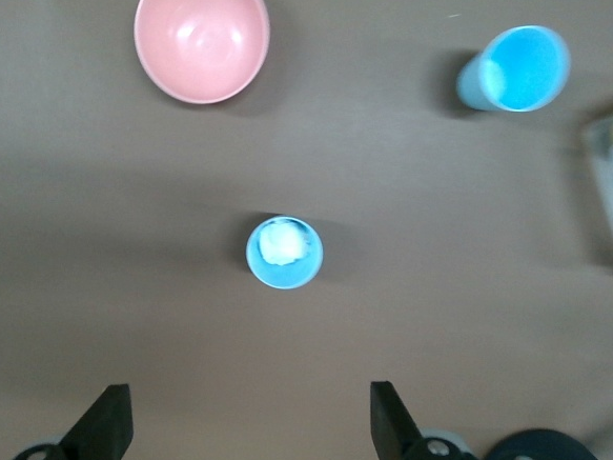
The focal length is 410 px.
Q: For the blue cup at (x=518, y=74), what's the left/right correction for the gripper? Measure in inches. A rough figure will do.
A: Right 11 inches.
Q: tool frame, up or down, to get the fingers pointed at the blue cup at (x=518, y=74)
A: Up.
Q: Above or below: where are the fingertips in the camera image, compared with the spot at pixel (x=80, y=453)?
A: Above.
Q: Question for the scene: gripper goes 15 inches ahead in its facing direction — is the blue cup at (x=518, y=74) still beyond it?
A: No.
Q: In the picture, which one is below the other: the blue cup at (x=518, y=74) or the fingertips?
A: The fingertips.
